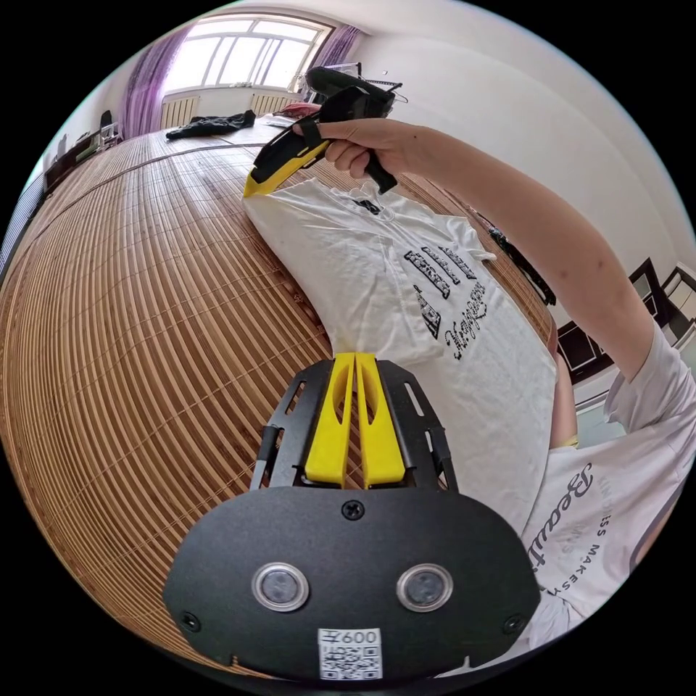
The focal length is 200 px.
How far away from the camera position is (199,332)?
0.834ft

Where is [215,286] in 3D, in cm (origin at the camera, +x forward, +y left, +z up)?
(29.2, 23.0, 11.9)

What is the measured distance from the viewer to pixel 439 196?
3.471 feet

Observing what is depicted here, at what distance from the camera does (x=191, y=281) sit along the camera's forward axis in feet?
0.90

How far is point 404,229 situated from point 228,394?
73.6 centimetres

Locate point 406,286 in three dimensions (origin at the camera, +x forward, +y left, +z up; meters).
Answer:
(0.453, -0.129, 0.164)

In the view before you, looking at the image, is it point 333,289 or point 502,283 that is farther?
point 502,283

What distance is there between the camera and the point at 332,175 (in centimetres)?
64.5

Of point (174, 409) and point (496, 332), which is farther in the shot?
point (496, 332)

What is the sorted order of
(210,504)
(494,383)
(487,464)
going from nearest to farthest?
(210,504) → (487,464) → (494,383)

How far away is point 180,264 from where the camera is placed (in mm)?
274

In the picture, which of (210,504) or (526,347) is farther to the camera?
(526,347)

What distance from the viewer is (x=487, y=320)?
615 millimetres

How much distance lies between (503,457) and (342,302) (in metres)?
0.53

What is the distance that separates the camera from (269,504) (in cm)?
4.7

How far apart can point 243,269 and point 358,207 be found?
0.46 metres

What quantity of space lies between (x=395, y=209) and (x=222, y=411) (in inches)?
34.66

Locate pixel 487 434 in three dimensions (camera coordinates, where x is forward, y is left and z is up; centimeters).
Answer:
(39.1, -31.6, -18.1)

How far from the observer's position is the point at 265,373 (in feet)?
0.91

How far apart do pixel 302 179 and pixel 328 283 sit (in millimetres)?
524

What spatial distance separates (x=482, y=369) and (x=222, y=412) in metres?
0.57

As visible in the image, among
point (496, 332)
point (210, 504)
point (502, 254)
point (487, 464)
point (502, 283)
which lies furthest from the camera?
point (502, 254)

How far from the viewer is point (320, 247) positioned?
407 mm
